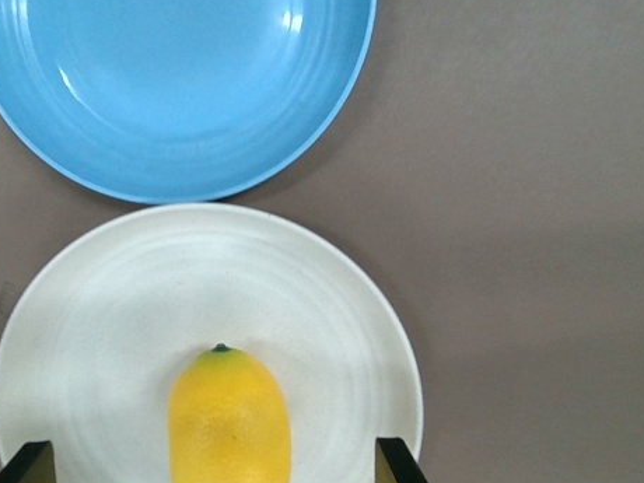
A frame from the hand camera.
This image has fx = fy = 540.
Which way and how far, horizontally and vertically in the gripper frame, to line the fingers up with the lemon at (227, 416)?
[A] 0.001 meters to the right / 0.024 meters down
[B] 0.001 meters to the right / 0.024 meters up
A

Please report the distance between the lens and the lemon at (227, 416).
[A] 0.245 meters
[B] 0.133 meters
A

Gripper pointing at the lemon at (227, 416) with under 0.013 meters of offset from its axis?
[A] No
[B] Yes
A

